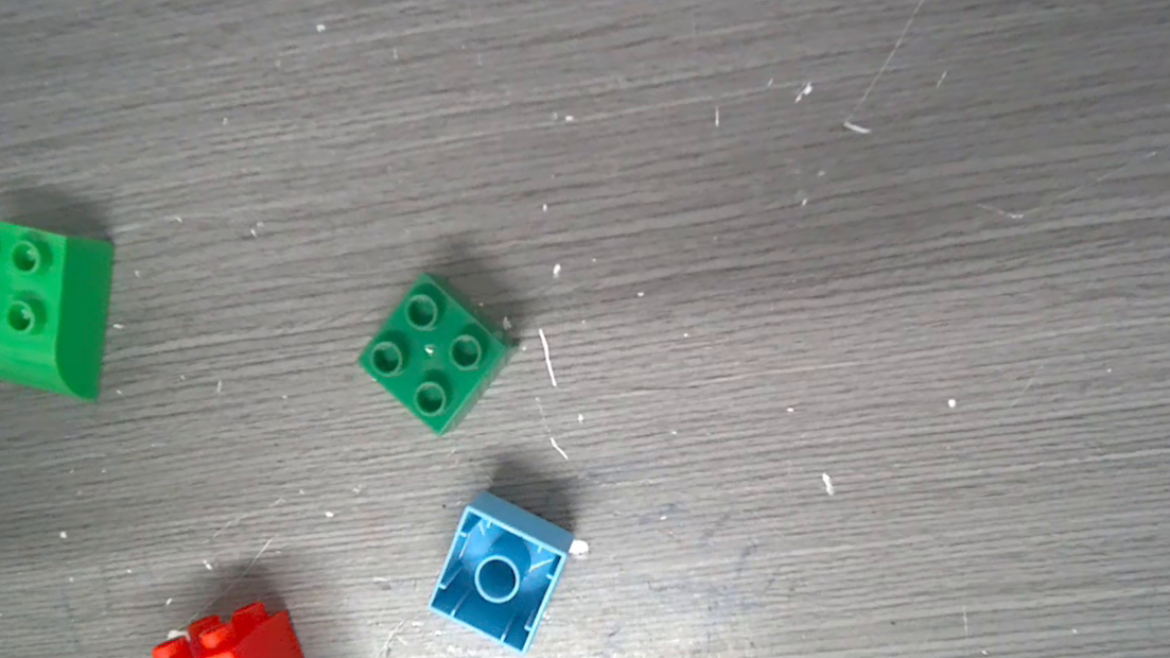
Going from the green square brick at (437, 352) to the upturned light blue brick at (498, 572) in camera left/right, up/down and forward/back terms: 1.6 centimetres to the right, 6.0 centimetres down and 0.8 centimetres forward.
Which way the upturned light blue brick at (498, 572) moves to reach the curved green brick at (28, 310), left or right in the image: left.
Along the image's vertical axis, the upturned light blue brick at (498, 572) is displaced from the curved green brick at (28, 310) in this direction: down.
